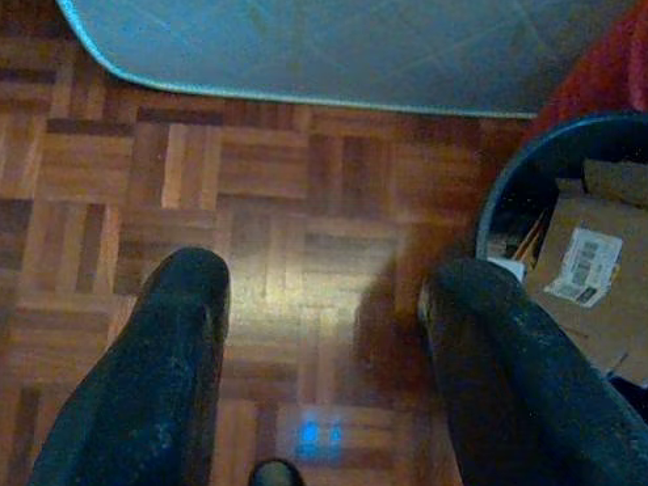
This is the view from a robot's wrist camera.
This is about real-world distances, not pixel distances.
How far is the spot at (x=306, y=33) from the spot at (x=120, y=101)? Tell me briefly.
Around 11.7 inches, point to point.
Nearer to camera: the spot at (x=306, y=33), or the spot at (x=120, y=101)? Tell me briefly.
The nearer one is the spot at (x=306, y=33).
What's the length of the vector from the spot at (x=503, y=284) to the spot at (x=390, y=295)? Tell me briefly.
The distance is about 24.9 inches.
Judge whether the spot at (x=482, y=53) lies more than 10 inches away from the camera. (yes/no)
yes
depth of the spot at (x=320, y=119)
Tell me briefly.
Roughly 29.6 inches.
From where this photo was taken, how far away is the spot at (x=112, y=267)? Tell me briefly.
Its depth is about 26.7 inches.
